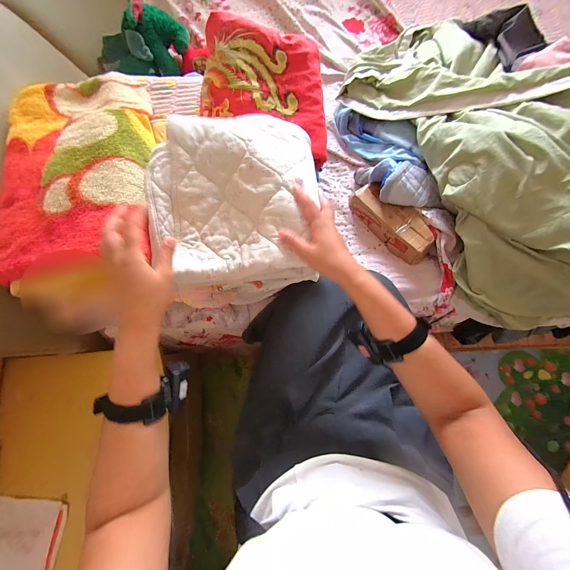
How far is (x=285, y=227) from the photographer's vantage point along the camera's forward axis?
392mm

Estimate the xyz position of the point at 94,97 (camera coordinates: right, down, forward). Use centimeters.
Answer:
(-38.3, -37.5, 49.5)

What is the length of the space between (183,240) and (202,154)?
14.8 centimetres

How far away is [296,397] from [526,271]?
57.6 centimetres

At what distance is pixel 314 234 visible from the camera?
1.200 feet

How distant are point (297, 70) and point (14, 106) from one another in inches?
23.18

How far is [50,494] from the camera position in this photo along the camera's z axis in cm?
57.3

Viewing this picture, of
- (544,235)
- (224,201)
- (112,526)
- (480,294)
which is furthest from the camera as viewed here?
(480,294)

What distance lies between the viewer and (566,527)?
196mm

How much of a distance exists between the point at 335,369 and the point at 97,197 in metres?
0.540

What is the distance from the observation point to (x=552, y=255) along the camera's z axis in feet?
1.748

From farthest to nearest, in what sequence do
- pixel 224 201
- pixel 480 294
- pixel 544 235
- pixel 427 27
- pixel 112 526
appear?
pixel 427 27 → pixel 480 294 → pixel 544 235 → pixel 224 201 → pixel 112 526

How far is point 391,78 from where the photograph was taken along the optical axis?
75.8cm

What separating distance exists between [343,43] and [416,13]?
0.398 metres

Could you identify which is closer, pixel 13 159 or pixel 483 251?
pixel 13 159

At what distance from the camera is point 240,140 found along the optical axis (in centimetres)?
40.9

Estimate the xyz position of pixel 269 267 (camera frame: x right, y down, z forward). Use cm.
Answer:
(-2.4, -2.8, 38.9)

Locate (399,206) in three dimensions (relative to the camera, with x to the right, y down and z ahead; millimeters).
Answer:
(324, -223, 712)

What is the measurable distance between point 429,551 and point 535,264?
0.585 metres

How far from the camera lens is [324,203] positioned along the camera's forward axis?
412 mm

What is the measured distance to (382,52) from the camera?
0.872 meters

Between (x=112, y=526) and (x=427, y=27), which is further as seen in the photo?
(x=427, y=27)

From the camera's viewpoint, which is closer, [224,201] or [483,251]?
[224,201]
